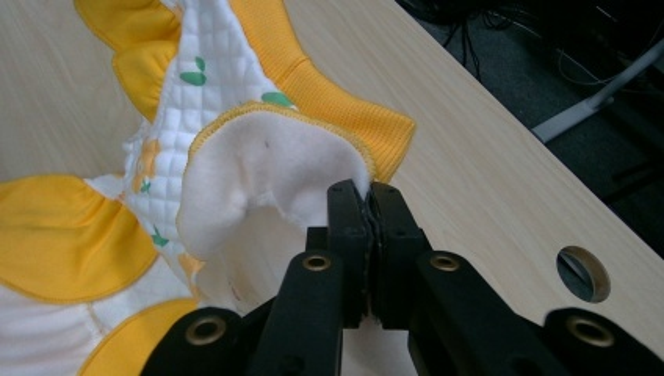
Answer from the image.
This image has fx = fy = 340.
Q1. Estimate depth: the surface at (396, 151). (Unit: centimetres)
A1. 9.7 centimetres

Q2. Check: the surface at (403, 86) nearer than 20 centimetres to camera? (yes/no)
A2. no

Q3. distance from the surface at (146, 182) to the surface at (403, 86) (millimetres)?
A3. 288 millimetres

